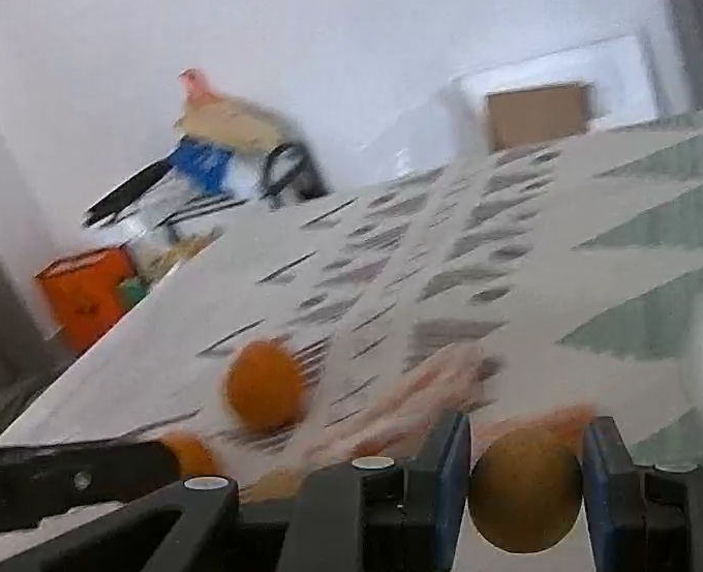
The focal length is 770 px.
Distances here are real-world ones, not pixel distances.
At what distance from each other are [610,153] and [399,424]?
27.5 centimetres

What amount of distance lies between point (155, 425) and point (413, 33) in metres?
1.581

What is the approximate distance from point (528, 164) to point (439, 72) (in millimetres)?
1390

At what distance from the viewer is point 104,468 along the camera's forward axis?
0.702 ft

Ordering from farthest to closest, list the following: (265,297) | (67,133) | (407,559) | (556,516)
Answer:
(67,133) → (265,297) → (556,516) → (407,559)

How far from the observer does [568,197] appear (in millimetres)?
444

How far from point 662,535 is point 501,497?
0.035m

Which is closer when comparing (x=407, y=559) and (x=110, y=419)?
(x=407, y=559)

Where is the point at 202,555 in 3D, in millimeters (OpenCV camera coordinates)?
(-17, 29, 80)

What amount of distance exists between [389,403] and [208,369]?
0.171 metres

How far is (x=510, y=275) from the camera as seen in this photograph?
1.258ft

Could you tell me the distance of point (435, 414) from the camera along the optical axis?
0.982 feet

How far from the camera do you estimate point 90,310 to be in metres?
2.648

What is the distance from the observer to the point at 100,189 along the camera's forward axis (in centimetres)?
253.8

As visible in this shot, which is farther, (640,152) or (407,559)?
(640,152)

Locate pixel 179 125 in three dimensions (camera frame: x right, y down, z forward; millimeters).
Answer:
(-496, -437, 2110)

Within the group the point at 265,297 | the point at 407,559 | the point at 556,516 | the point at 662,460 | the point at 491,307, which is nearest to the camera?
the point at 407,559

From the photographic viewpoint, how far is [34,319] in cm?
282.3

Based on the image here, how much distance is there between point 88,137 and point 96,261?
0.405 metres

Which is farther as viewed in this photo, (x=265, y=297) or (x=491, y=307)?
(x=265, y=297)

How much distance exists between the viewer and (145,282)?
2381 mm

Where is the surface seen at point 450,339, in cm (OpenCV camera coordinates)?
(4.6, 2.5, 36.3)

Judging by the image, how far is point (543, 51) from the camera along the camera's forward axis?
169.9 centimetres
